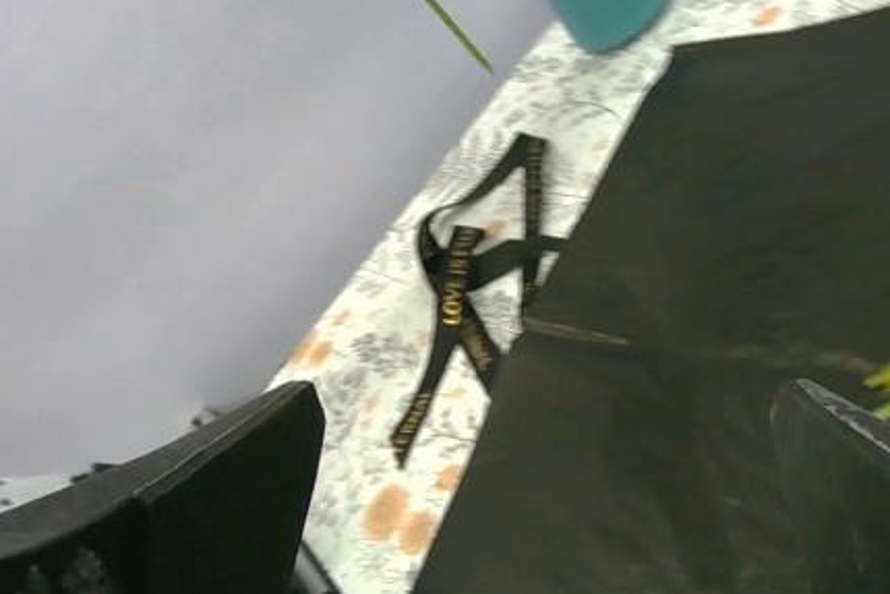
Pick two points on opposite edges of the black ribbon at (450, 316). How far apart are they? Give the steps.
True span: about 27.0 cm
Opposite edges: (391, 439), (538, 138)
Span in pixels = sqrt((538 - 391)^2 + (439 - 138)^2) = 335 px
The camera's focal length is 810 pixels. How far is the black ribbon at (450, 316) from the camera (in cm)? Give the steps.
Depth = focal length * true span / span in pixels = 810 * 27.0 / 335 = 65.3 cm
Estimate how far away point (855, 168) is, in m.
0.460
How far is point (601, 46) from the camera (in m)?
0.706
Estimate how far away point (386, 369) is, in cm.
63.7
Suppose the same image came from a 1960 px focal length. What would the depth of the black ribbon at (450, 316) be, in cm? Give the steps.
Depth = focal length * true span / span in pixels = 1960 * 27.0 / 335 = 158.0 cm
